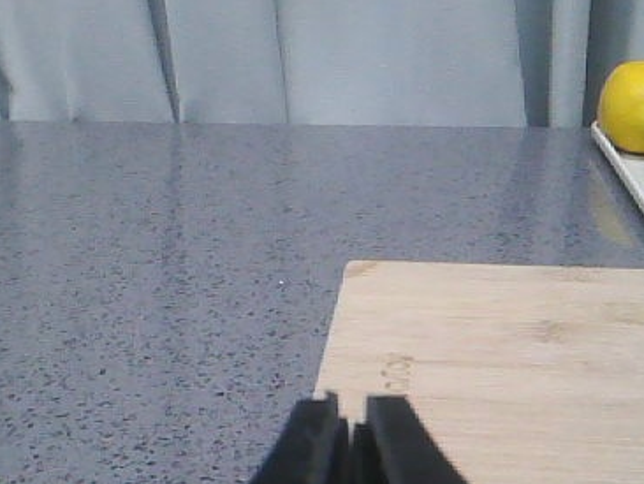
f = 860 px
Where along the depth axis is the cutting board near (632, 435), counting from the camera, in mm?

254 mm

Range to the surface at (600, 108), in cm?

60.3 cm

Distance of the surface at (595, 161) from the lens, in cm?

58.6 cm

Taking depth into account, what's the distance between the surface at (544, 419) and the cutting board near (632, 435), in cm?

2.6 cm

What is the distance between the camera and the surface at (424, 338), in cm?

31.3 cm

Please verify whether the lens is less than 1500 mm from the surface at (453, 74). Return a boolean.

true

